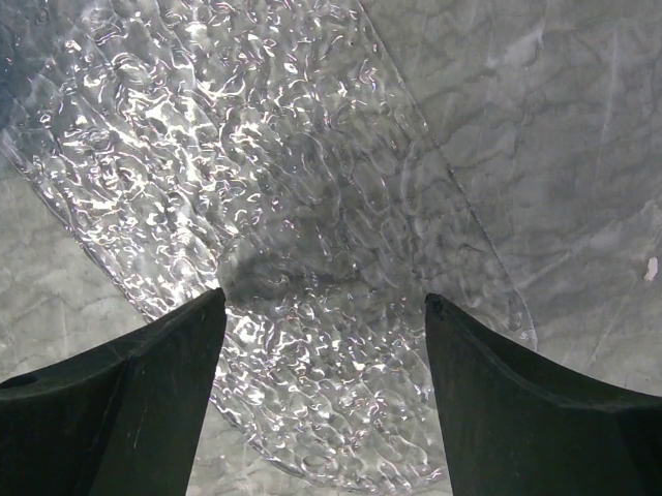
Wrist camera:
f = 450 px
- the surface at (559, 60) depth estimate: 13 centimeters
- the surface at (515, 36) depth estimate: 12 centimeters
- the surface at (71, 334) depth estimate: 17 centimeters
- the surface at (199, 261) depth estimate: 16 centimeters
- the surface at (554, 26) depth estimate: 12 centimeters
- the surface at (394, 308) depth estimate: 16 centimeters
